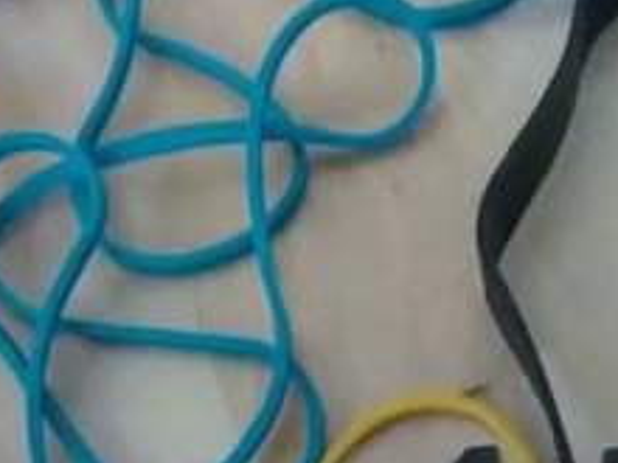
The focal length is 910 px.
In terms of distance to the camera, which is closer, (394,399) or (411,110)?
(394,399)

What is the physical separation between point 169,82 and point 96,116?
0.51 inches

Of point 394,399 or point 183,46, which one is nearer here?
point 394,399

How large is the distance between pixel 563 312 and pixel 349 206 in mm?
36

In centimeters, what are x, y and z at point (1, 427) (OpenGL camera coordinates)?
(-4.1, -2.7, -13.0)

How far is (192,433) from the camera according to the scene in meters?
0.125

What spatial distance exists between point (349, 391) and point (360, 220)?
27mm

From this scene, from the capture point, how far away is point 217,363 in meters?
0.129

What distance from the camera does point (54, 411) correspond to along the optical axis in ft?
0.421

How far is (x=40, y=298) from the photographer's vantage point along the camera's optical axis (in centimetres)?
14.0

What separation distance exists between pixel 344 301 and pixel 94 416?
0.037 m

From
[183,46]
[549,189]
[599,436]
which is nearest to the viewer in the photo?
[599,436]

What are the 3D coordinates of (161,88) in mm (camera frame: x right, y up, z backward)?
(-23, 23, -156)

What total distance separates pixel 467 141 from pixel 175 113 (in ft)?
0.154

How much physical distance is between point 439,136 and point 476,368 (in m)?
0.039

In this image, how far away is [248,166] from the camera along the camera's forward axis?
13.7 cm

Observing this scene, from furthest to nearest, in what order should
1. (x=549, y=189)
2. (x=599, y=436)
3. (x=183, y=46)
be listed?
(x=183, y=46), (x=549, y=189), (x=599, y=436)

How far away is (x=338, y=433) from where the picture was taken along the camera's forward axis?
0.121 m

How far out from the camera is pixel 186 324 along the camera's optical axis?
13.3 cm

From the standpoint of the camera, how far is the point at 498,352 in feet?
0.401

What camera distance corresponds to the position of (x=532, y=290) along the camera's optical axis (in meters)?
0.126

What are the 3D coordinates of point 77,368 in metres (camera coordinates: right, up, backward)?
(-0.032, -0.020, -0.133)
